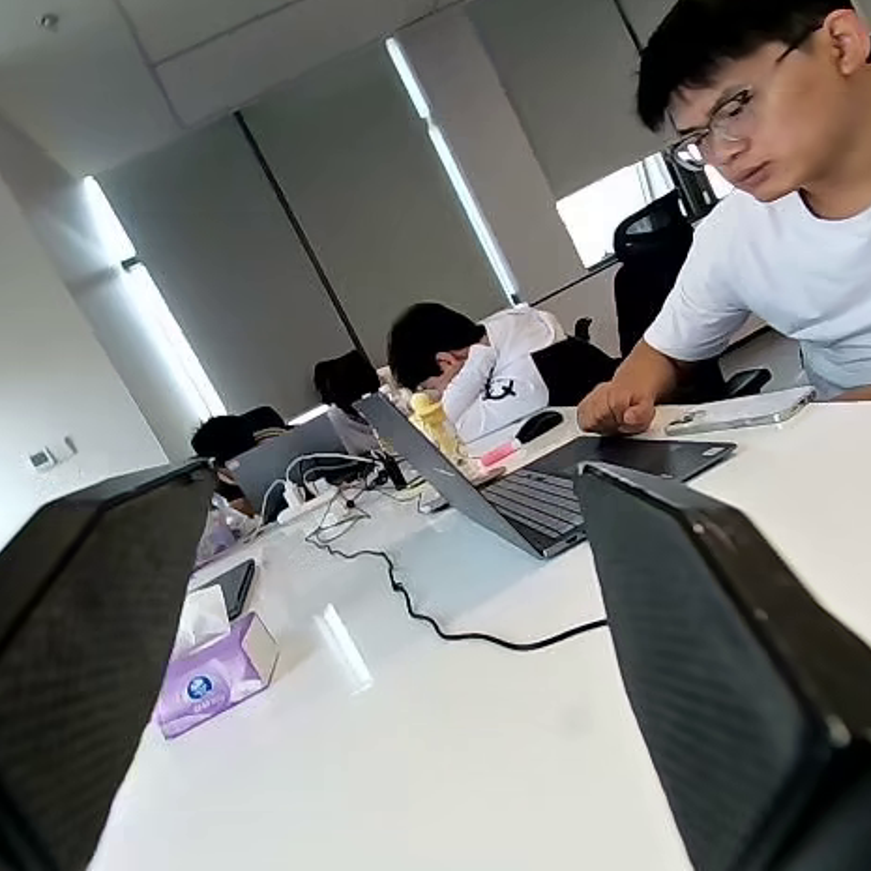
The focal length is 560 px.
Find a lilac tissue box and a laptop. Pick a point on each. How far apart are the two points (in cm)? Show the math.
Lilac tissue box: pixel (218, 675), depth ≈ 63.1 cm
Laptop: pixel (547, 516), depth ≈ 68.8 cm
Gap in the image plane ≈ 41.7 cm
Depth gap = 68.8 - 63.1 = 5.7 cm
Distance = √(gap in the image plane² + depth gap²) = √(41.7² + 5.7²) = 42.1 cm
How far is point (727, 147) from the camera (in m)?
0.661
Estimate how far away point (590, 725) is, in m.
0.350
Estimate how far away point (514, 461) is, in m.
1.065
